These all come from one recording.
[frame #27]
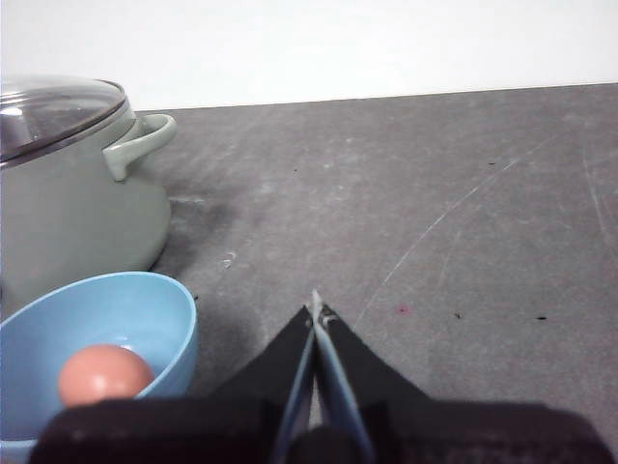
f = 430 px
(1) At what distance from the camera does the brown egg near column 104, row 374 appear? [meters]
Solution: About 0.236 metres.
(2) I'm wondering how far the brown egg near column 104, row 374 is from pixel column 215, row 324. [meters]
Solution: About 0.091 metres.
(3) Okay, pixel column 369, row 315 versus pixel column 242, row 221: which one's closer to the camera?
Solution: Pixel column 369, row 315.
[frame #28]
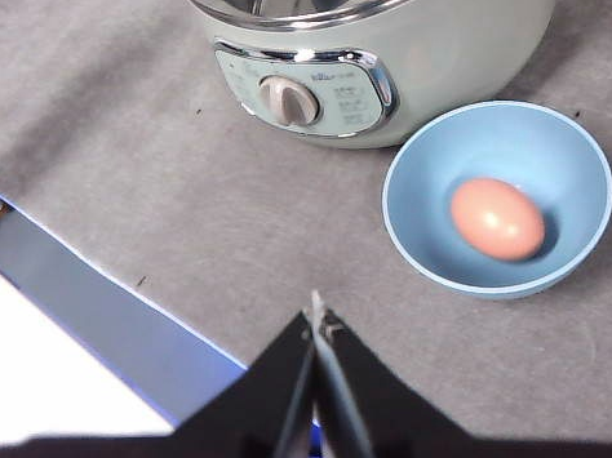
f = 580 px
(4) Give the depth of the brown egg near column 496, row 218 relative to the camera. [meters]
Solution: About 0.328 metres.
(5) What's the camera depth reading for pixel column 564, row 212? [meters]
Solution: About 0.336 metres.
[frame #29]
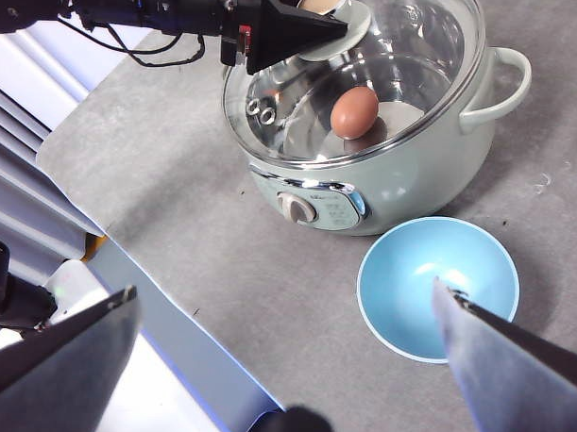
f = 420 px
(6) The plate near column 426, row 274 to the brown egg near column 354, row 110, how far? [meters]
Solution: About 0.171 metres.
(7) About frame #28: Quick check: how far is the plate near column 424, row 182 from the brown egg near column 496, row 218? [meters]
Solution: About 0.053 metres.
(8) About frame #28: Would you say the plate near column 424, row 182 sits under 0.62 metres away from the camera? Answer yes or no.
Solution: Yes.
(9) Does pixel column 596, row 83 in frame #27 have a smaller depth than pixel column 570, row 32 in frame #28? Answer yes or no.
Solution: No.
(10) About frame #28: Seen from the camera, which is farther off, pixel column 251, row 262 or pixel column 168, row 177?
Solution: Pixel column 168, row 177.
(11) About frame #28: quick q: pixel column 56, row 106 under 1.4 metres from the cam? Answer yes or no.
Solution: Yes.
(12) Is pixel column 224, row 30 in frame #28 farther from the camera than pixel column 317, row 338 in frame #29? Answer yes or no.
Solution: No.
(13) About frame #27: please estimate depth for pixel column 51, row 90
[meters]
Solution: About 0.403 metres.
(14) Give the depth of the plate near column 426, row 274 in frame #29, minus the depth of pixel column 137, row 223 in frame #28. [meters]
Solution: -0.082 metres.
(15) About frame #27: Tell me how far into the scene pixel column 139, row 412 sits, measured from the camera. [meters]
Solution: About 0.055 metres.
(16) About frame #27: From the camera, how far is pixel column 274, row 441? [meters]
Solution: About 0.068 metres.
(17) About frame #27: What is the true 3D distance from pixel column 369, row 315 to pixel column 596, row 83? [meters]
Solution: About 0.612 metres.
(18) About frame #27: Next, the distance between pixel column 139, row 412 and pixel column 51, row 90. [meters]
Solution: About 0.441 metres.
